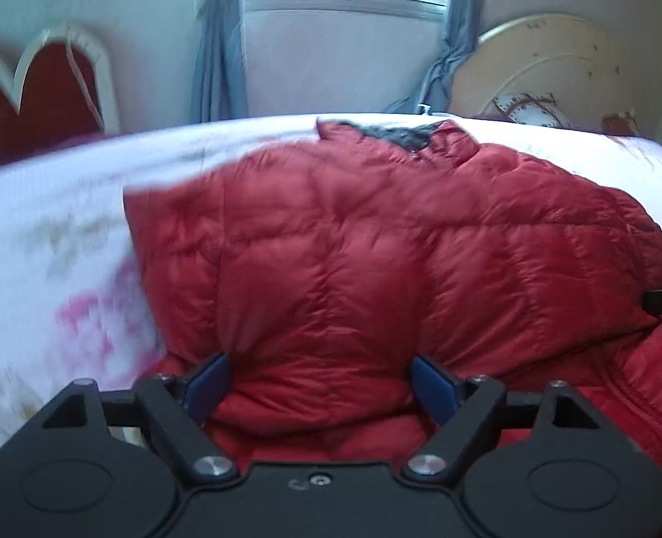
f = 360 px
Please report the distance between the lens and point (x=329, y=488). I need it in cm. roughly 5.6 centimeters
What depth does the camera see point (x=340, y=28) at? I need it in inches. roughly 44.6 inches
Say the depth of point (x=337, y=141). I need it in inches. roughly 12.2 inches
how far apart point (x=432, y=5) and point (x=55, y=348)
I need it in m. roughly 1.580 meters
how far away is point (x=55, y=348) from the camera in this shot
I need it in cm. roughly 15.3 centimeters
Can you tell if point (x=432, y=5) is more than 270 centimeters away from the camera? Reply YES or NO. NO
